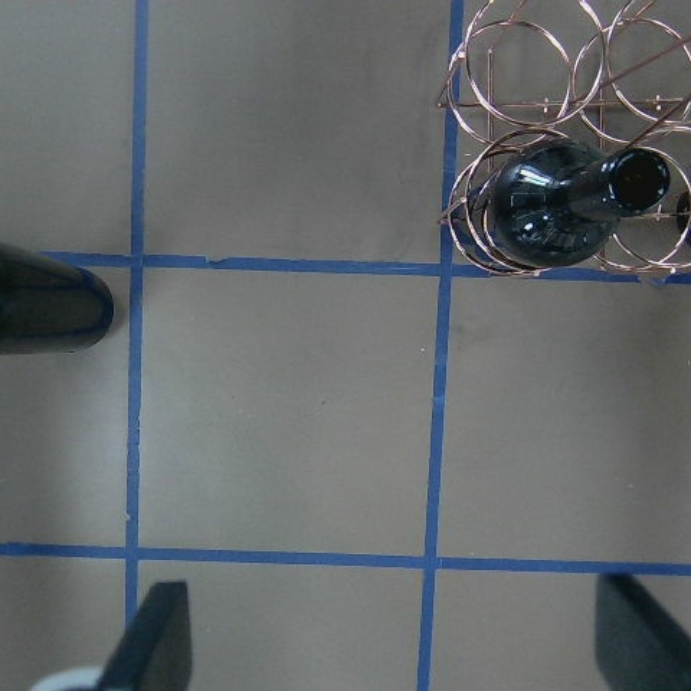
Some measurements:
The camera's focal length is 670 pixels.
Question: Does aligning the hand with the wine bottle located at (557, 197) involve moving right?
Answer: yep

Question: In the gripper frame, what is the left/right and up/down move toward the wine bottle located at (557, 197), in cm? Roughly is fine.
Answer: 10 centimetres to the right / 12 centimetres up

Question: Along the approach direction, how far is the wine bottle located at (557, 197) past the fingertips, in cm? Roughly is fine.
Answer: ~19 centimetres

